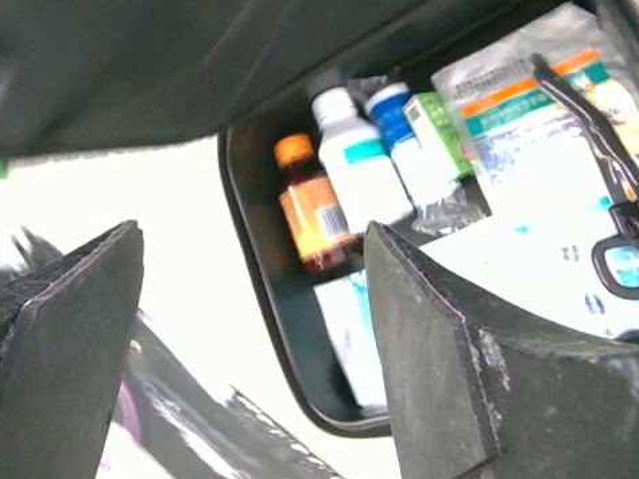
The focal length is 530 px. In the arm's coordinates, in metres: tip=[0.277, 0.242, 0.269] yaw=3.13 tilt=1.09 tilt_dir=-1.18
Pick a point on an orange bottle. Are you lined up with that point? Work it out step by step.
Orange bottle: pixel (325, 244)
Where the gripper would land if lowered straight down: (487, 219)
Error right in the picture ≈ -0.101 m
Error up in the picture ≈ -0.019 m
Picture right, in the arm's axes = (cos(yaw), sin(yaw)) = (cos(3.13), sin(3.13)) = (-1.000, 0.012)
Picture up, in the arm's axes = (-sin(yaw), cos(yaw)) = (-0.012, -1.000)
Move = error right × picture right + error up × picture up = -0.101 × (-1.000, 0.012) + (-0.019) × (-0.012, -1.000) = (0.101, 0.018) m
Goal = tip + move = (0.277, 0.242) + (0.101, 0.018) = (0.378, 0.260) m
Distance to move = √(0.101² + 0.018²) = 0.103 m
Lined up (within 0.02 m)? 0.103 ≥ 0.02, so no
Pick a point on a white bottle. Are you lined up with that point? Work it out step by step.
White bottle: pixel (367, 186)
Where the gripper would land if lowered straight down: (487, 219)
Error right in the picture ≈ -0.069 m
Error up in the picture ≈ 0.021 m
Picture right, in the arm's axes = (cos(yaw), sin(yaw)) = (cos(3.13), sin(3.13)) = (-1.000, 0.012)
Picture up, in the arm's axes = (-sin(yaw), cos(yaw)) = (-0.012, -1.000)
Move = error right × picture right + error up × picture up = -0.069 × (-1.000, 0.012) + 0.021 × (-0.012, -1.000) = (0.069, -0.022) m
Goal = tip + move = (0.277, 0.242) + (0.069, -0.022) = (0.346, 0.220) m
Distance to move = √(0.069² + (-0.022)²) = 0.072 m
Lined up (within 0.02 m)? 0.072 ≥ 0.02, so no
